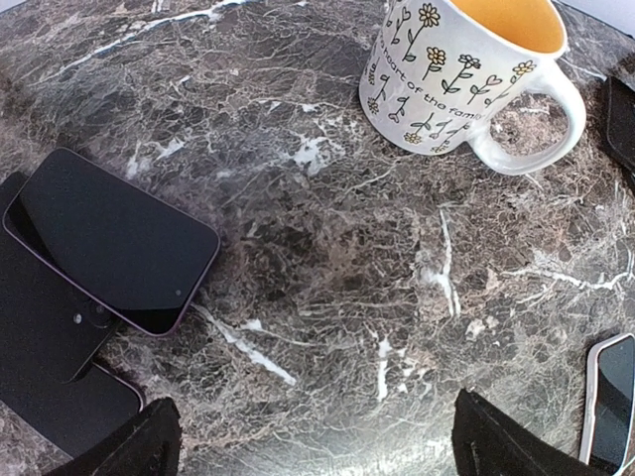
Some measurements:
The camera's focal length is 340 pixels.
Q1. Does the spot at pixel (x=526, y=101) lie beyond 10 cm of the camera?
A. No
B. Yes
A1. B. Yes

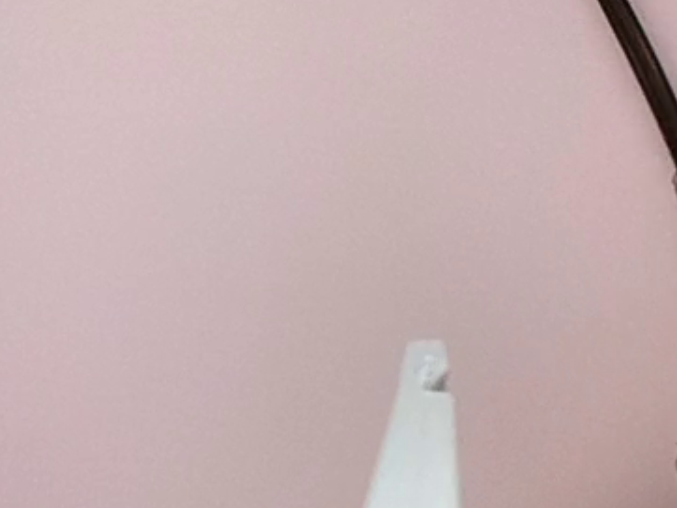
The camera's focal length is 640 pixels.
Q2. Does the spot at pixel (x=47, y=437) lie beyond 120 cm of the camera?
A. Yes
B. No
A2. B. No

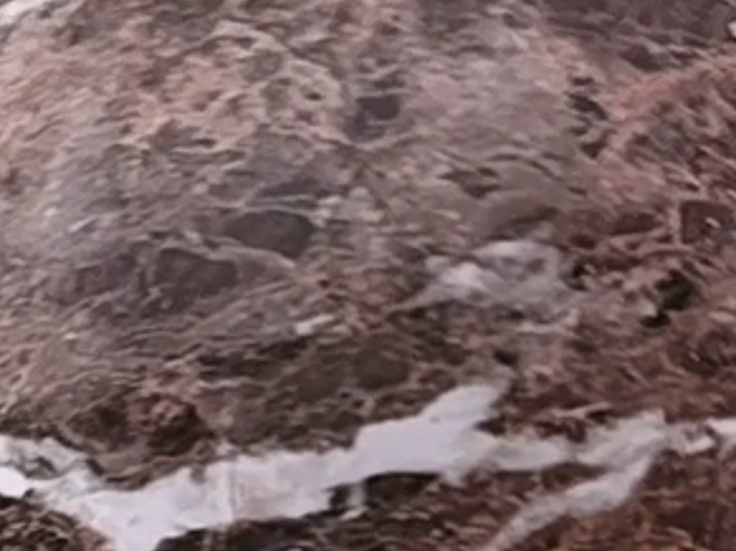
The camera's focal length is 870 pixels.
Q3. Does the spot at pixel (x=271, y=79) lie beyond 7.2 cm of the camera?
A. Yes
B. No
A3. A. Yes

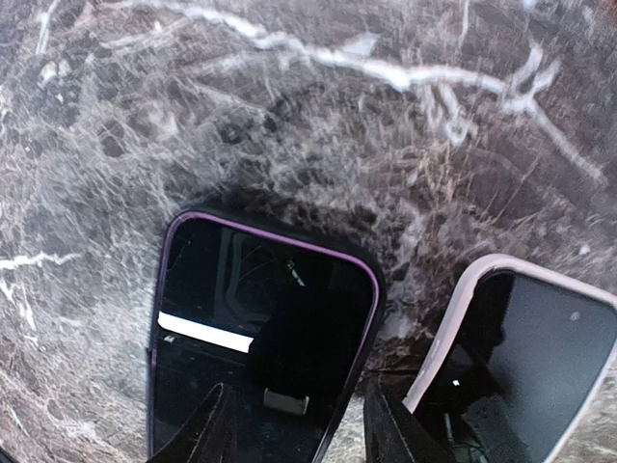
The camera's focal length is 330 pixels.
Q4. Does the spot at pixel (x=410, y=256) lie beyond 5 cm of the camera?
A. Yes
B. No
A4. A. Yes

